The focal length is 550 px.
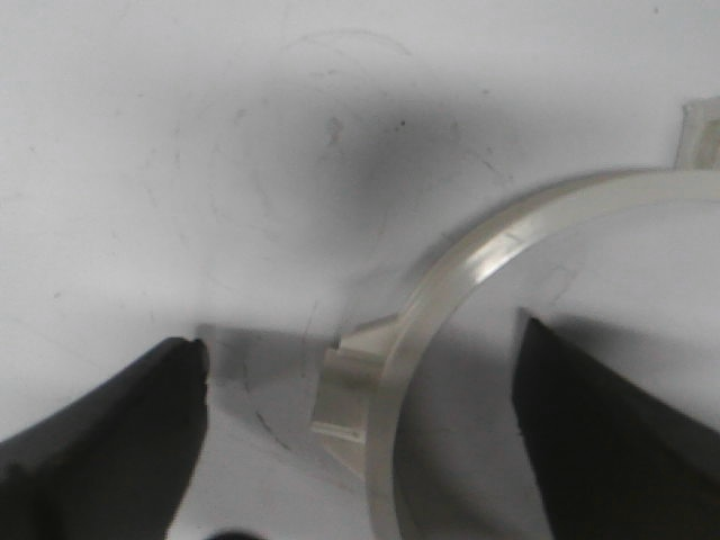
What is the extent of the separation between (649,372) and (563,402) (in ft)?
0.13

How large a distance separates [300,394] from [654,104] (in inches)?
3.98

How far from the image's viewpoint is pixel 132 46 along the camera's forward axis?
0.403 ft

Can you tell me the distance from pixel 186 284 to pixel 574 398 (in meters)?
0.09

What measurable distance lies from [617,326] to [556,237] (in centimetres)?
2.4

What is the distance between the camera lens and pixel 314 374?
5.06 inches

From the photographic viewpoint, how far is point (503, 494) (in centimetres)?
13.0

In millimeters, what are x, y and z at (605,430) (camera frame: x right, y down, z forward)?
(37, 28, 85)

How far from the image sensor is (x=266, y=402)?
130 mm

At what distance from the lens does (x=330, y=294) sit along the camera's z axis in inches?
4.98

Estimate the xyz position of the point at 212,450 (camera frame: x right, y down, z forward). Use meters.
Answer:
(-0.035, 0.049, 0.131)

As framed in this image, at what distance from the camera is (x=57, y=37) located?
0.12m

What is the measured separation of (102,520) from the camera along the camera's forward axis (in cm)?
7.6

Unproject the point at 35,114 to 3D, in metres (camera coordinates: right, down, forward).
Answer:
(-0.073, -0.029, 0.125)

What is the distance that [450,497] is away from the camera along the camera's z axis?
0.13 m

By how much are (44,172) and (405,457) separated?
0.347ft

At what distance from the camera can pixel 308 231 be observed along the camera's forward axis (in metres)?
0.12
